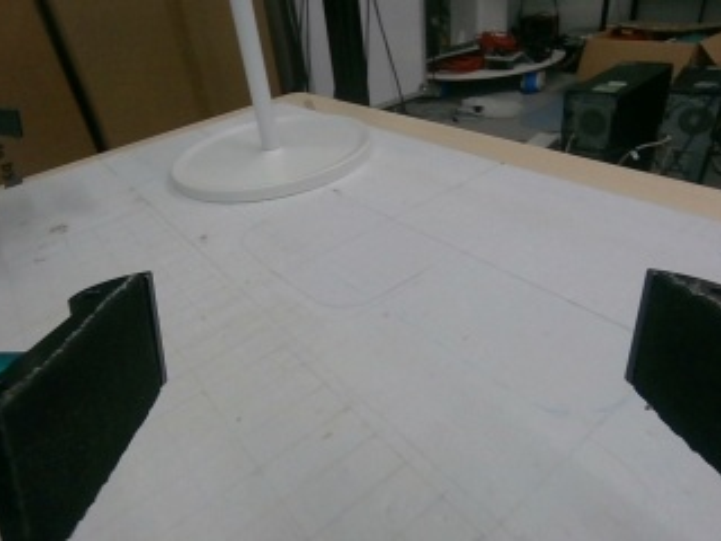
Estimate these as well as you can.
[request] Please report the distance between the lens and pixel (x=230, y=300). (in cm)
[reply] 30.4
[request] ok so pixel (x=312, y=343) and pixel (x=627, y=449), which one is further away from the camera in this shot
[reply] pixel (x=312, y=343)
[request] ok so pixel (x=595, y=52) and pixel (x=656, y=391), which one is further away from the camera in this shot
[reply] pixel (x=595, y=52)
